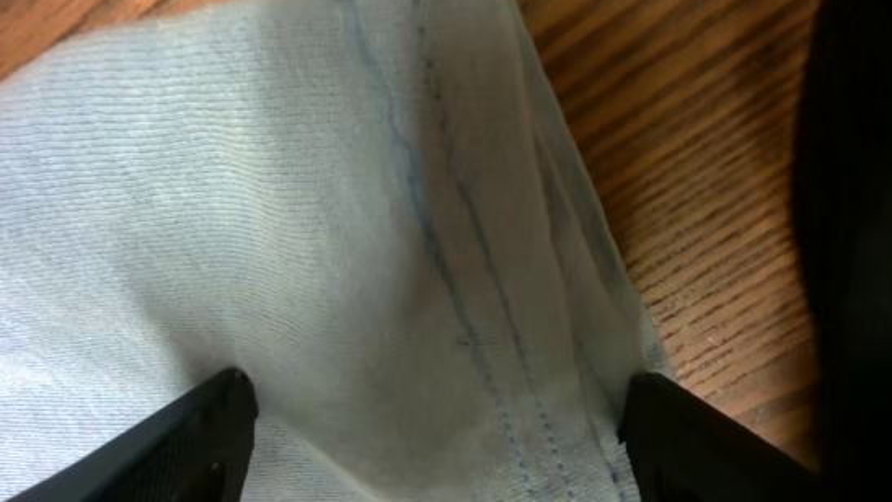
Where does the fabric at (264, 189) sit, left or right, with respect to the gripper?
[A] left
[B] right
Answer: [A] left
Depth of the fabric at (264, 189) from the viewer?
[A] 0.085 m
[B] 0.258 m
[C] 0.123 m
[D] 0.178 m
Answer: [A] 0.085 m
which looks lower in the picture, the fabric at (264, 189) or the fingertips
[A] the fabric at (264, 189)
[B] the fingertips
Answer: [B] the fingertips
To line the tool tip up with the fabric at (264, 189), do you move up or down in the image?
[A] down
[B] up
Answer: [B] up
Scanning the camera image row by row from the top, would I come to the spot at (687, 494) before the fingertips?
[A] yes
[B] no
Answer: [B] no
